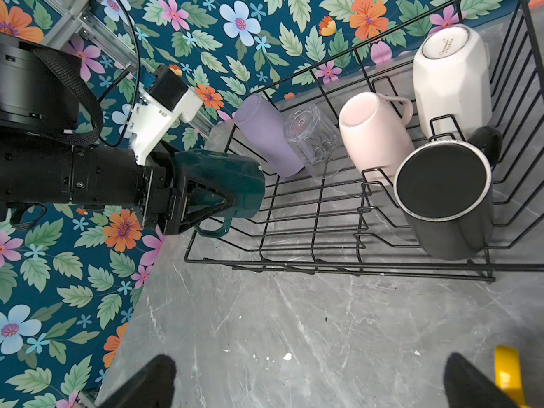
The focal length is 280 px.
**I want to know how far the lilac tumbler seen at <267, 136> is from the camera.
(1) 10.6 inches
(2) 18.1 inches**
2

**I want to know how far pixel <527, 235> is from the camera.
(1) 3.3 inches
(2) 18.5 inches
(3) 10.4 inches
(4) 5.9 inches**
3

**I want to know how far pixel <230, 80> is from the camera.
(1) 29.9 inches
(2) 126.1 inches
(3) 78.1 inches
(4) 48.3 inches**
1

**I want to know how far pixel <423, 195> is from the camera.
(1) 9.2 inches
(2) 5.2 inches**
1

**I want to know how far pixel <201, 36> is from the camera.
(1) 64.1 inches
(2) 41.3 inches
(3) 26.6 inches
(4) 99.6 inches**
3

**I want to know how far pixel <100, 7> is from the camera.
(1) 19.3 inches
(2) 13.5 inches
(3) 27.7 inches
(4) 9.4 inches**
3

